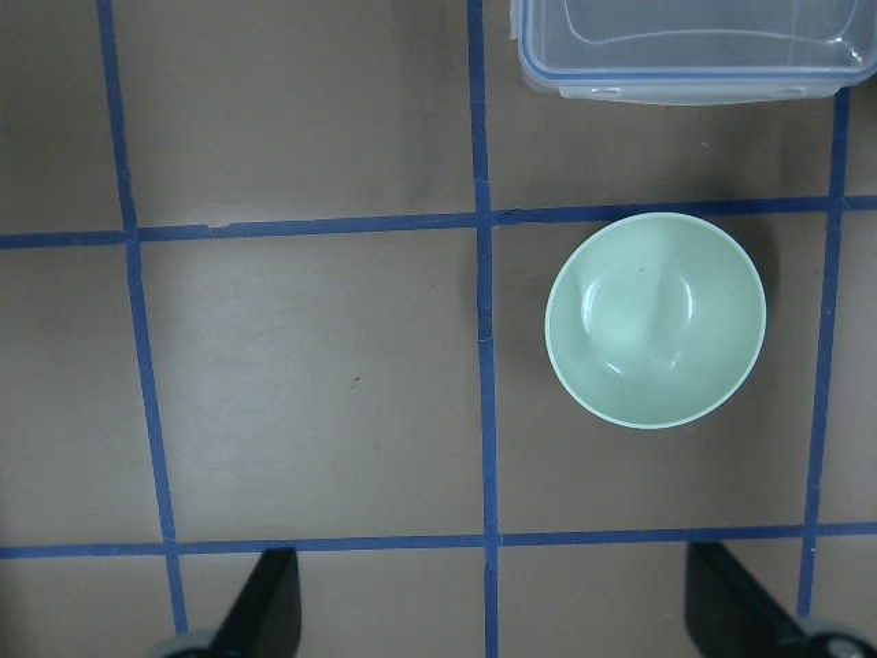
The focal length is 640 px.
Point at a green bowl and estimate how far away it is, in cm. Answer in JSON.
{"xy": [655, 314], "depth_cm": 44.1}
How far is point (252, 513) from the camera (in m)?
0.481
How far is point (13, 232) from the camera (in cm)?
44.6
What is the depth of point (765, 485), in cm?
46.6
